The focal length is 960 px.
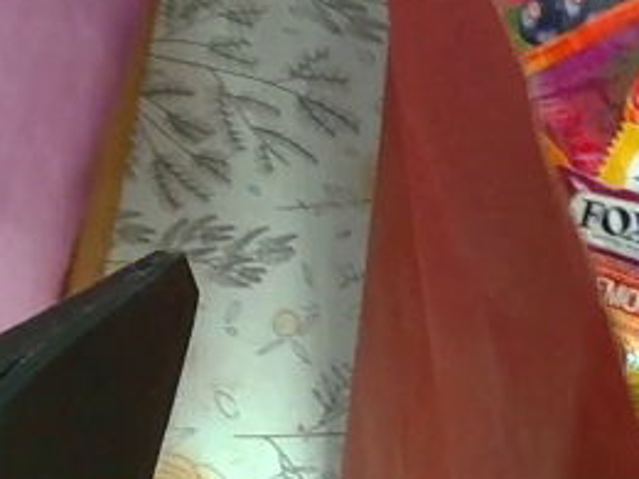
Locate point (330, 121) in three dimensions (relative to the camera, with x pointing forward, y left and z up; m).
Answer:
(0.353, -0.005, 0.044)

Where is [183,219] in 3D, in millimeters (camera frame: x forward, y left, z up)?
(349, 47, 8)

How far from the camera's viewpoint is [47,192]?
273 millimetres

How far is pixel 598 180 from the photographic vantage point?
20.7 centimetres

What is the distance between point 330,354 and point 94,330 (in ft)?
0.77

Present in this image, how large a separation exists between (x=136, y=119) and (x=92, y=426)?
0.24m

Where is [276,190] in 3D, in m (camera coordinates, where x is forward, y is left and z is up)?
(0.351, 0.015, 0.018)

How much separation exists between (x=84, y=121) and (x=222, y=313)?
9.6cm

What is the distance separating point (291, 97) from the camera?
1.159 ft

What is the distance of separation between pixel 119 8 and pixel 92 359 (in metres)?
0.18

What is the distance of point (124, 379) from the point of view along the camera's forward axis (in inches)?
5.04

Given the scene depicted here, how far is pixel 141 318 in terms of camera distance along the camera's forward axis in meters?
0.13

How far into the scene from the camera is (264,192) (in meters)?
0.35

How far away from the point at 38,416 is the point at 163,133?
255mm

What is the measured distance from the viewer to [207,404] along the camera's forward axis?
0.34 m

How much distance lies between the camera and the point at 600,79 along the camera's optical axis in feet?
0.69

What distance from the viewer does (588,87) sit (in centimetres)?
21.0
